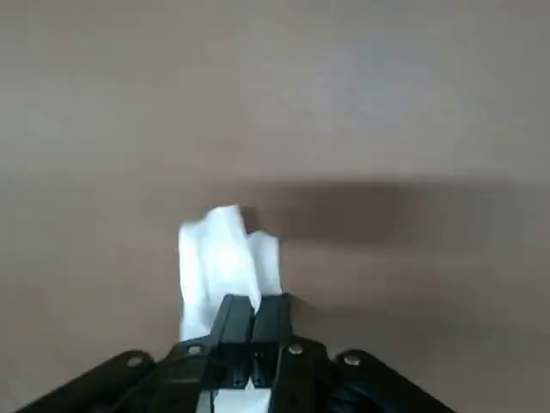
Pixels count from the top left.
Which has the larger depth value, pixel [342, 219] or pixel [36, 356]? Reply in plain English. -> Pixel [36, 356], by depth.
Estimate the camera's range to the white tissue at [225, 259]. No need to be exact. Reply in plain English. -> About 16 cm from the camera.
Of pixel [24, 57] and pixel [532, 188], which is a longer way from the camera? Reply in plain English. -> Pixel [24, 57] is the farther one.
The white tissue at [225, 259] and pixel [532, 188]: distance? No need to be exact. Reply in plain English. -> About 14 cm apart.
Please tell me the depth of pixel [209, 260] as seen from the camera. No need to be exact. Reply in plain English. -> 17 cm or so.
